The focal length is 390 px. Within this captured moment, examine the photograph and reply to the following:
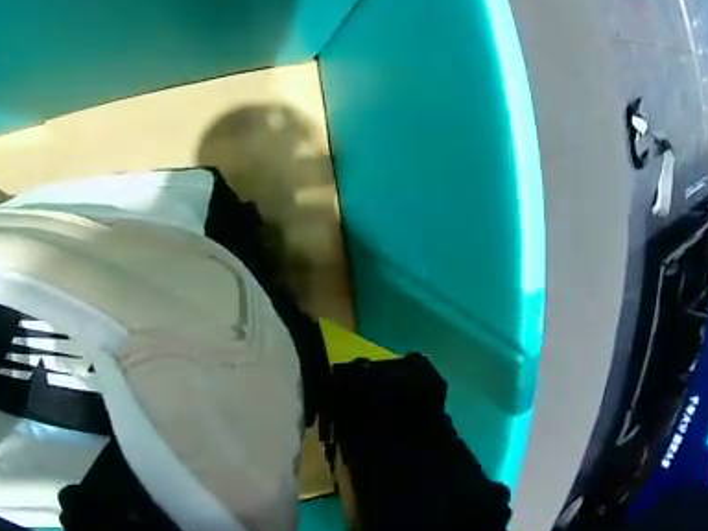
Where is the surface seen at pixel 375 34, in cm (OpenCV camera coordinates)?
(0.9, -7.4, 11.1)

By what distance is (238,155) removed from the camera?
178 millimetres

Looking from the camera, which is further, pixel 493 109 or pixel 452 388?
pixel 452 388

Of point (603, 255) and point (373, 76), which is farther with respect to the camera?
point (603, 255)

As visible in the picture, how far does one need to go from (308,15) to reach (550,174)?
212 mm

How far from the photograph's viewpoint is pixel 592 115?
0.26 meters

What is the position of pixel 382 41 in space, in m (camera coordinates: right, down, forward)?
(0.011, -0.070, 0.110)

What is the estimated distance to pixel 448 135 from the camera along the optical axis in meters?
0.09

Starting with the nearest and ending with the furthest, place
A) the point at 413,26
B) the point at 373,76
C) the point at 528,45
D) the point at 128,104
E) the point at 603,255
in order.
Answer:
the point at 413,26
the point at 373,76
the point at 128,104
the point at 528,45
the point at 603,255

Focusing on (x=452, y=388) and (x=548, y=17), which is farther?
(x=548, y=17)

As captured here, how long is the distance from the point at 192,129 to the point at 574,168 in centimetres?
26.8

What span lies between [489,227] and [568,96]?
0.24 m

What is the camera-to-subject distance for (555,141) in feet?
0.82

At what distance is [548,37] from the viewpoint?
231 mm

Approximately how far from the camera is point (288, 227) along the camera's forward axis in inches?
7.71

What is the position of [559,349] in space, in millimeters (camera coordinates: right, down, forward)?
(182, 81, 307)

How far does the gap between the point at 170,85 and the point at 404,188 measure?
4.71 inches

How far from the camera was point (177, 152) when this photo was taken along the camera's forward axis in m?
0.17

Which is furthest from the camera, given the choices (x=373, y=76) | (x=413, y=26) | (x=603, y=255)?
(x=603, y=255)

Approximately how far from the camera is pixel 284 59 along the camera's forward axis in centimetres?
16.3

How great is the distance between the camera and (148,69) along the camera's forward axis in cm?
12.4

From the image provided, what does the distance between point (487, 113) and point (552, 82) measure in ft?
0.73

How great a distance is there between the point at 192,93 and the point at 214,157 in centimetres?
3.4
